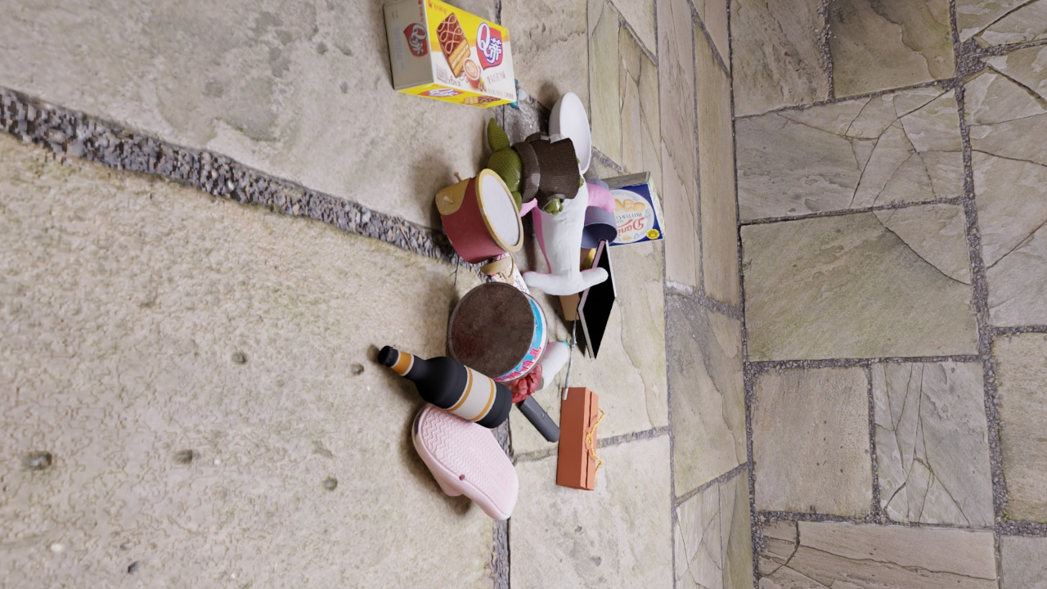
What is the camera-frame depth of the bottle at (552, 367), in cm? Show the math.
Opposite edges: (561, 340), (538, 392)
True size parallel to the image plane ≈ 9.4 cm
Size in pixels = √((561 - 538)² + (392 - 340)²) = 57 px
Focal length ≈ 750 px
Depth = focal length · true size / size in pixels = 750 · 9.4 / 57 = 123.7 cm
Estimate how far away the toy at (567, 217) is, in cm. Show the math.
Opposite edges: (559, 139), (569, 295)
True size parallel to the image plane ≈ 26.3 cm
Size in pixels = √((569 - 559)² + (295 - 139)²) = 156 px
Depth = focal length · true size / size in pixels = 750 · 26.3 / 156 = 126.4 cm
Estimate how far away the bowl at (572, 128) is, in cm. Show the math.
Opposite edges: (565, 93), (582, 174)
True size parallel to the image plane ≈ 15.4 cm
Size in pixels = √((582 - 565)² + (174 - 93)²) = 83 px
Depth = focal length · true size / size in pixels = 750 · 15.4 / 83 = 139.2 cm
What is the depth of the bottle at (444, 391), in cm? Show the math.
Opposite edges: (379, 350), (508, 414)
True size parallel to the image plane ≈ 17.5 cm
Size in pixels = √((508 - 379)² + (414 - 350)²) = 144 px
Depth = focal length · true size / size in pixels = 750 · 17.5 / 144 = 91.1 cm
